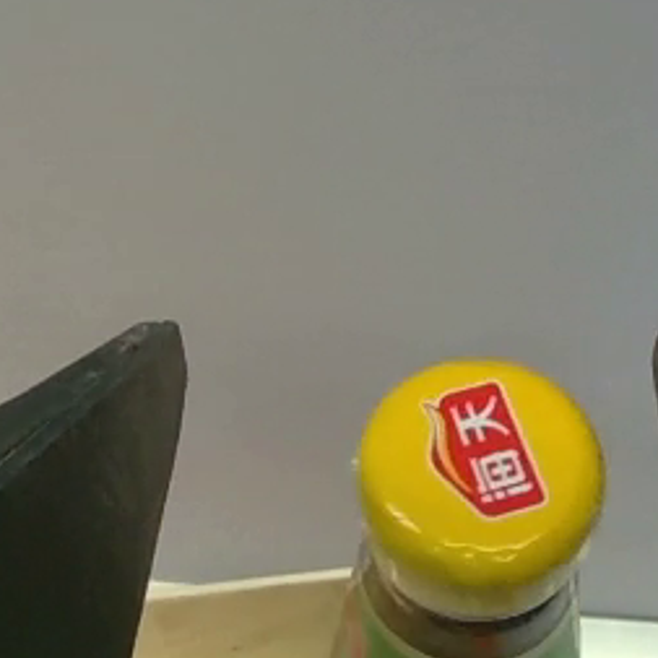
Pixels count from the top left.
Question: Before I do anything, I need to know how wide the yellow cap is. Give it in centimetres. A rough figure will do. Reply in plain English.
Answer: In reality, the yellow cap is 3 centimeters wide.

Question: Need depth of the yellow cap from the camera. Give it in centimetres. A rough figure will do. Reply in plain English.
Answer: The yellow cap appears at a camera distance of 13 centimeters.

